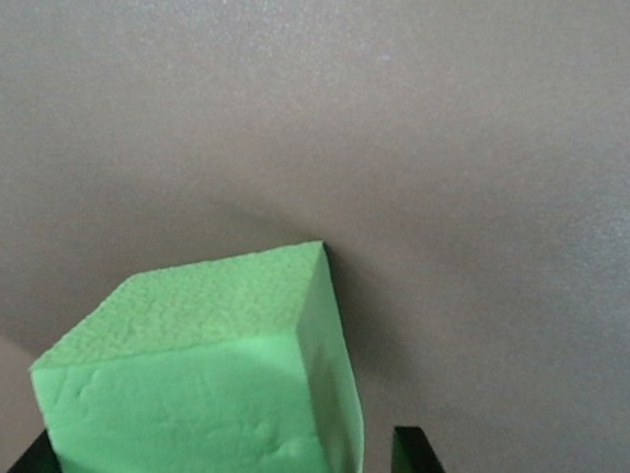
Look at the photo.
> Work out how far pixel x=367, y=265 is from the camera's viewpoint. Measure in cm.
It's about 17.0 centimeters away.
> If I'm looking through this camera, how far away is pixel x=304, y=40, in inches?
Looks like 6.1 inches.
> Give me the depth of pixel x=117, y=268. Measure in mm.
Pixel x=117, y=268 sits about 178 millimeters away.
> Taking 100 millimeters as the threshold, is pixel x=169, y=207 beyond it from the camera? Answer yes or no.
yes
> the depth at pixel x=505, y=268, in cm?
Its depth is about 16.7 centimeters.
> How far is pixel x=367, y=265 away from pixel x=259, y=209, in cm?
That's roughly 3.5 centimeters.
